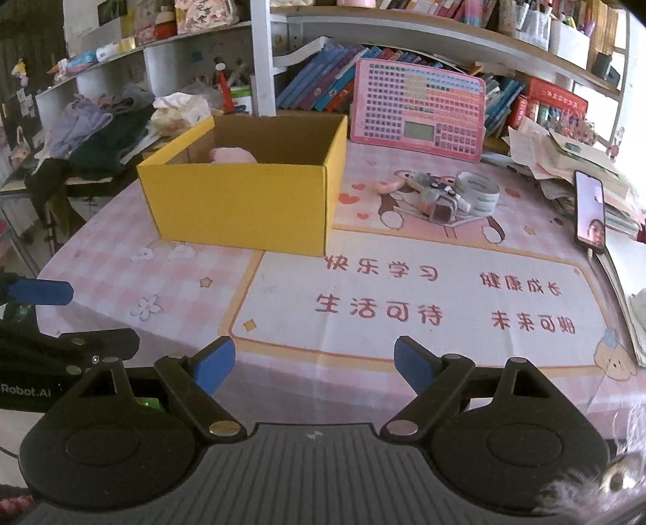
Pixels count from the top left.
Which is closer to the camera if you compare the point at (255,58) and the point at (288,11)?
Answer:
point at (288,11)
What depth does the camera see the point at (229,399) at? I need it in centimeters. Just the number.
Answer:
24.8
From the camera, how far is the point at (189,168)? I need it in centimeters. Just the number.
Answer:
30.5
What's the camera's distance to the point at (465,307)? I need it in centimeters. Just the number.
Answer:
30.5
How much distance separates the camera from the point at (378,271)? I need it in centimeters. Just the number.
Answer:
34.7
What is the direct line distance between the point at (229,399) and the point at (255,58)? I need it in centimeters. Just the number.
Answer:
69.9
Please determine how far apart the point at (378,271) and the point at (189,168) are. I need it in centimeters. Just the number.
Answer:
24.8
Guess how far the point at (522,139) is from the lens. I need it in centimeters. Just the number.
Answer:
53.3
